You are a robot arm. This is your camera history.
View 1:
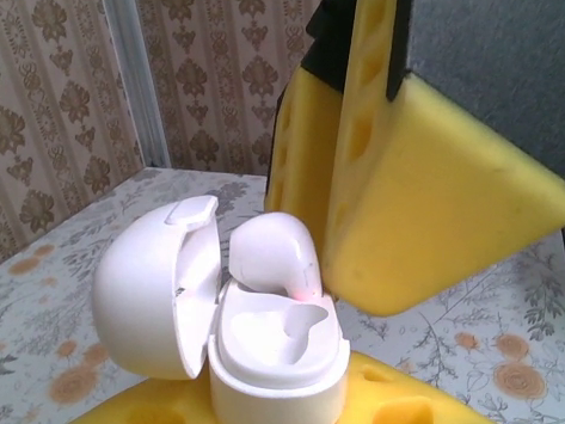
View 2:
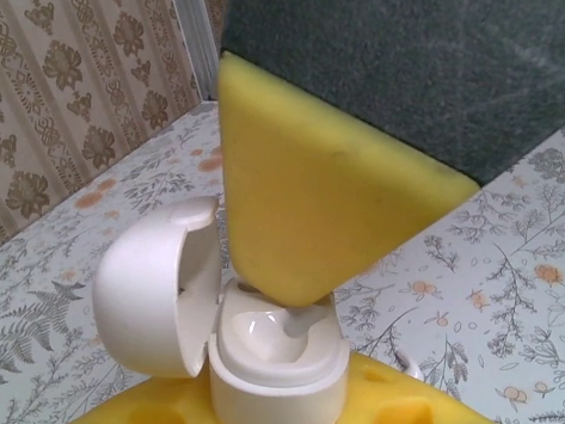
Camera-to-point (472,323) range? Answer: 15 in
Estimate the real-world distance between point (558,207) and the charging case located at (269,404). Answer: 19 in
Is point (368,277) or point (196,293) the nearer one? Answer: Point (196,293)
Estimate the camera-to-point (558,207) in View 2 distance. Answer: 18 in
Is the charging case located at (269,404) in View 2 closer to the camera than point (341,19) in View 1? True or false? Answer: True
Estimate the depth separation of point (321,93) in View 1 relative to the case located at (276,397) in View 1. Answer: 3 in
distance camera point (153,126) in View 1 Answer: 37 in
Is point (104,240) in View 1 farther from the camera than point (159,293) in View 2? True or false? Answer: True
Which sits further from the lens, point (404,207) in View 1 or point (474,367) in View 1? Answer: Point (474,367) in View 1
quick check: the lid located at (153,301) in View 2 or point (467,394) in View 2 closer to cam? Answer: The lid located at (153,301) in View 2
